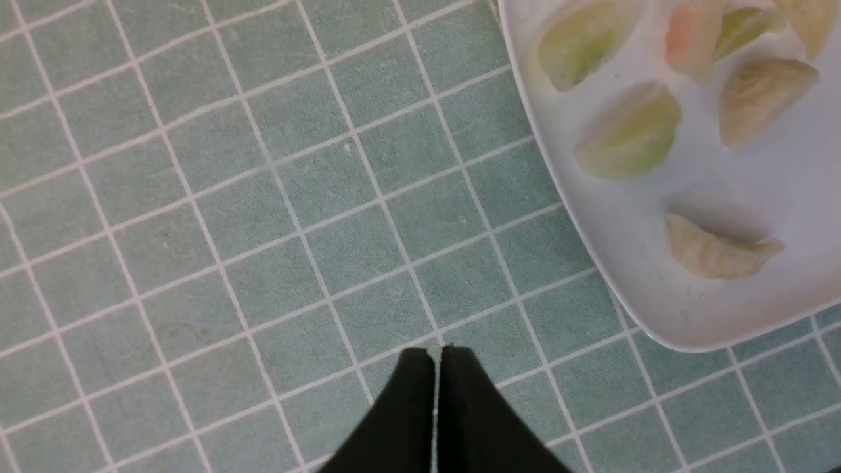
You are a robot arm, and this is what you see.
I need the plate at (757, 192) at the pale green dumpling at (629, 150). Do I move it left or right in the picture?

left

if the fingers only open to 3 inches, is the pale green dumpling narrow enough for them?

yes

